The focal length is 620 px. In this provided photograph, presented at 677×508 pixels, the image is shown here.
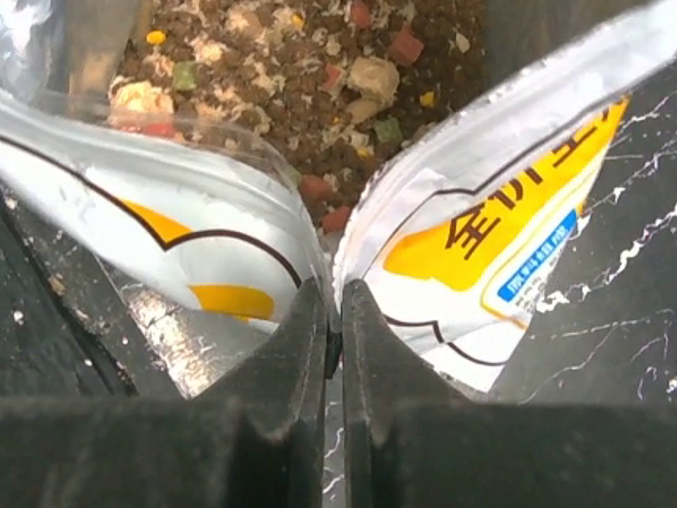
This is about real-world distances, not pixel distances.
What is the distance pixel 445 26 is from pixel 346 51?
51 millimetres

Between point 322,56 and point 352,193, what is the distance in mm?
67

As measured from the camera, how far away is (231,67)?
281 mm

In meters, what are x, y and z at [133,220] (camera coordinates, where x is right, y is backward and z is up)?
(-0.048, -0.145, 0.008)

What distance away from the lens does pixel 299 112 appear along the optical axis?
28.8 centimetres

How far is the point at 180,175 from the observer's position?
0.138m

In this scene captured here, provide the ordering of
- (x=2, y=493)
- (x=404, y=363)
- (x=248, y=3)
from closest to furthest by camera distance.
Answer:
1. (x=2, y=493)
2. (x=404, y=363)
3. (x=248, y=3)

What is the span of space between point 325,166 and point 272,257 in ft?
0.504

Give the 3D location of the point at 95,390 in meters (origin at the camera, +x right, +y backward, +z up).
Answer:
(-0.152, -0.392, -0.085)

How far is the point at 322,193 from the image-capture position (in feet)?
0.958

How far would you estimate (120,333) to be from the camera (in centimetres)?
39.7

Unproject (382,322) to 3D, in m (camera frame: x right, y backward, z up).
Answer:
(0.008, -0.116, -0.013)

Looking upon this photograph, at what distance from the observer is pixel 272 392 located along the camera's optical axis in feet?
0.272

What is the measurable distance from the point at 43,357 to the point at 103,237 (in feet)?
0.928

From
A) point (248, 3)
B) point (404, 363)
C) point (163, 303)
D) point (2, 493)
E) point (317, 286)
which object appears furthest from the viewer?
point (163, 303)

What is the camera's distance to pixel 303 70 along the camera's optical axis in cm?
28.7

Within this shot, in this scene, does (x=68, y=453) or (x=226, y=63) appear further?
(x=226, y=63)

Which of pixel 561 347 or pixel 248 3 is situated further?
pixel 561 347

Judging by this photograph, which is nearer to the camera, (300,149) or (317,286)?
(317,286)

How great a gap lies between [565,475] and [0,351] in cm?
42.2

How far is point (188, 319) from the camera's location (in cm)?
39.5

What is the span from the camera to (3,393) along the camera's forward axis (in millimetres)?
387

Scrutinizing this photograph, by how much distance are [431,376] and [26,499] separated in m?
0.066
